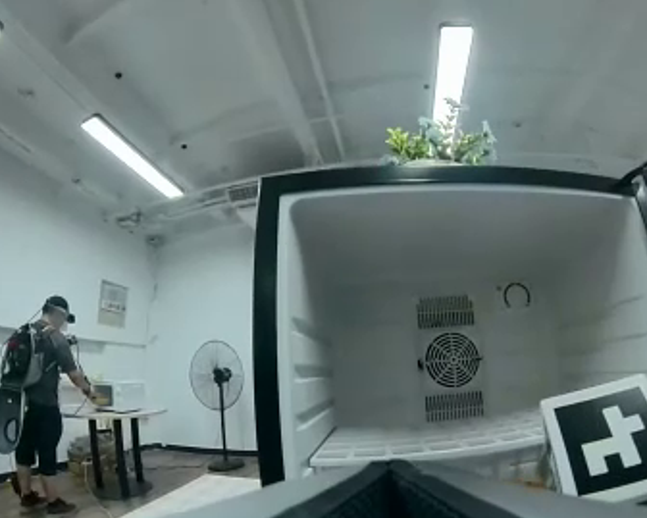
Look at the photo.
Q: Estimate depth: the spot at <413, 126>. Reply in plain English.
A: Estimated at 306 cm.
Q: what depth is the spot at <339, 131> at
Reply in plain English.
A: 315 cm or so.
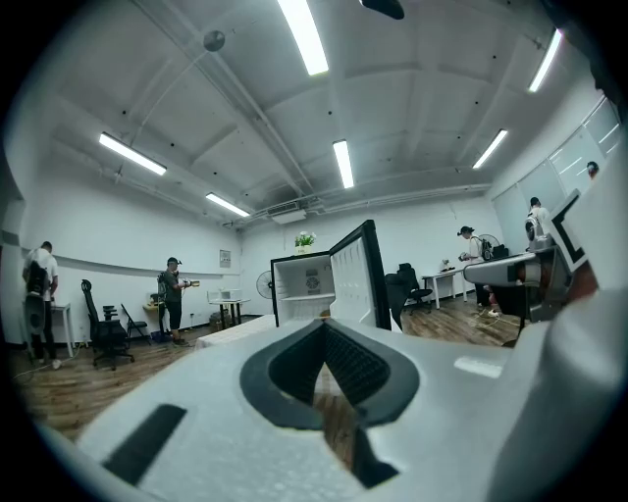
Q: Estimate depth: the spot at <226, 180>. Reply in plain English.
A: Estimated at 293 cm.
Q: what depth is the spot at <382, 232> at
Reply in plain English.
A: 369 cm or so.
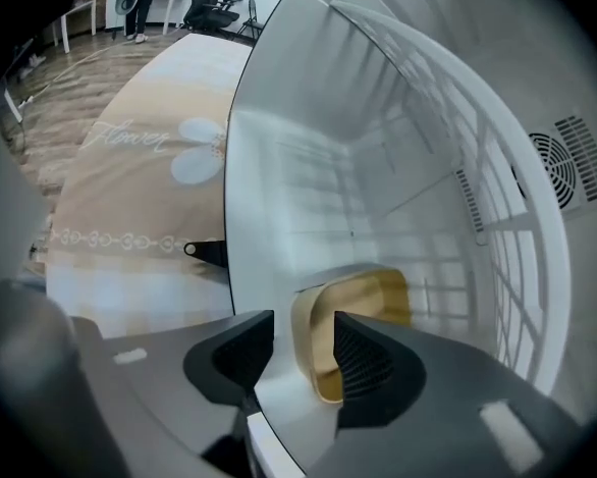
Q: Estimate depth: the spot at <252, 281>. Reply in plain English.
A: Estimated at 13 cm.
Q: what depth is the spot at <218, 325> at
Reply in plain English.
A: 7 cm or so.
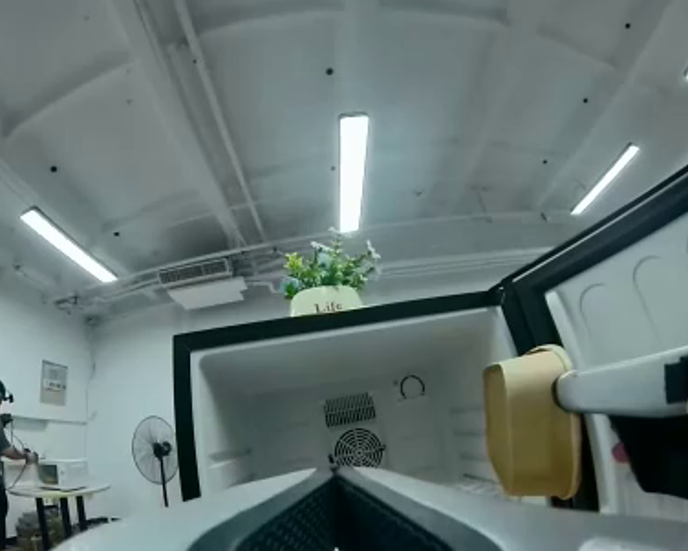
Q: Estimate depth: the spot at <81, 286>. Reply in plain English.
A: Estimated at 277 cm.
Q: what depth is the spot at <491, 176> at
Reply in plain English.
A: 363 cm or so.
